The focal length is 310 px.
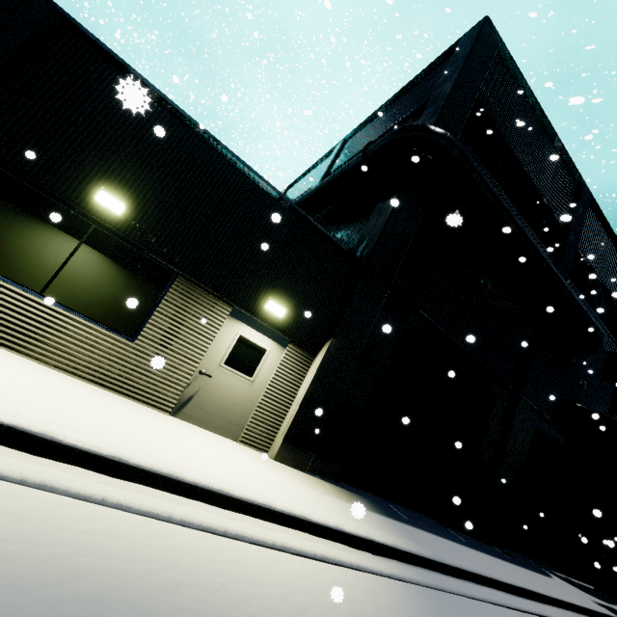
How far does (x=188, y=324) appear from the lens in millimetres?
5895

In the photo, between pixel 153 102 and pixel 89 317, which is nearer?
pixel 89 317

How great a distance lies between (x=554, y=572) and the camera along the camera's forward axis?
11742 mm

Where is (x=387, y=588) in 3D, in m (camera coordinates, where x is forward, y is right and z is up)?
(4.07, 1.04, -3.70)

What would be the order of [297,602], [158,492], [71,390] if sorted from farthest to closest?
[71,390]
[158,492]
[297,602]

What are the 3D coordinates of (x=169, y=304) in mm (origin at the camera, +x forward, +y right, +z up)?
(5738, -2591, 81)

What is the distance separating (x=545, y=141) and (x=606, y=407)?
12.7 meters

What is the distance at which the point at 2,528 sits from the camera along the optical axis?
2.07 metres

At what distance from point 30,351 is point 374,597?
19.4ft

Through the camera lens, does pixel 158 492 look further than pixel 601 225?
No

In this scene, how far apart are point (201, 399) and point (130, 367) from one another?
1421 millimetres

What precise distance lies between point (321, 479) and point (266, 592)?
14.6 feet

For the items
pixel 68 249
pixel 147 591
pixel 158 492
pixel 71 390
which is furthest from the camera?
pixel 68 249

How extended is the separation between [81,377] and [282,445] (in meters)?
3.95

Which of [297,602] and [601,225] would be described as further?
[601,225]

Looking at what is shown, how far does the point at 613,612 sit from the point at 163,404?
14641mm

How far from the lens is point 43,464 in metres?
2.82

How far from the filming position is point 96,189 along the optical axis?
17.1 ft

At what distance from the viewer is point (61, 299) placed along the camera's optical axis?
16.7 ft

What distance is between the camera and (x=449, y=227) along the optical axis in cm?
953

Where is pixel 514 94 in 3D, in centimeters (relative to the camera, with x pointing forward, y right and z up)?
(1132, 755, 784)

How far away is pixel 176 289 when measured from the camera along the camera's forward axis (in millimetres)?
5805

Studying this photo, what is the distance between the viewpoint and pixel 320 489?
6.09 m
